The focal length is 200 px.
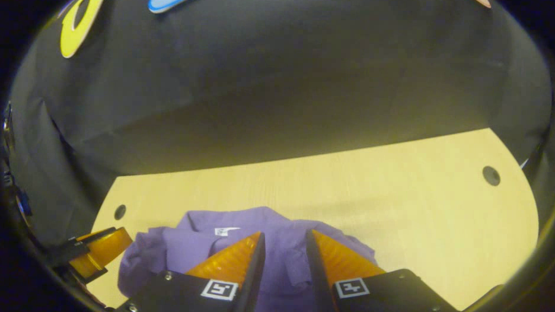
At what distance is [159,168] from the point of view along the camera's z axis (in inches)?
17.11

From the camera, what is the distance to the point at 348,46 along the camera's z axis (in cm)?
18.9

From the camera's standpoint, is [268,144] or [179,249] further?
[268,144]

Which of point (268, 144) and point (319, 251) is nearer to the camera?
point (319, 251)

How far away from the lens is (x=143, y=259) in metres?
0.230

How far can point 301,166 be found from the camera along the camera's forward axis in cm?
35.4

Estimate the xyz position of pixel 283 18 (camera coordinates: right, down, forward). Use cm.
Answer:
(0.5, -18.1, 16.6)

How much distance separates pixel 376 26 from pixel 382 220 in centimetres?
30.0

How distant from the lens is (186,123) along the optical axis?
1.021ft

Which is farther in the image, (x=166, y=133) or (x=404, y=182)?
(x=166, y=133)

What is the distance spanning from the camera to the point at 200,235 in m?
0.261

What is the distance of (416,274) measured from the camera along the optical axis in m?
0.149

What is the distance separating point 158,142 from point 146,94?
0.136 metres

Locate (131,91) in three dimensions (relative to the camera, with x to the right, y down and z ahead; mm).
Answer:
(-271, -133, 255)

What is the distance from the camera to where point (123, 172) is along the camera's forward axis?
0.460 m

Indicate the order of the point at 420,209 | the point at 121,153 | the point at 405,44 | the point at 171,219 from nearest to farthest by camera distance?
the point at 405,44 → the point at 420,209 → the point at 171,219 → the point at 121,153

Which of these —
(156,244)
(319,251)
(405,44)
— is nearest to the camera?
(319,251)

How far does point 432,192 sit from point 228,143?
0.380 m

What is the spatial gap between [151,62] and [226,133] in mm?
197

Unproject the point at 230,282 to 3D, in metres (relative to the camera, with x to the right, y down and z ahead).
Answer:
(-0.023, 0.068, 0.070)

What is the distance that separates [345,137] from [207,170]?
0.304 meters

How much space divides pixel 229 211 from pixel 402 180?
30.6cm

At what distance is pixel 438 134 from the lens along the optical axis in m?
0.298
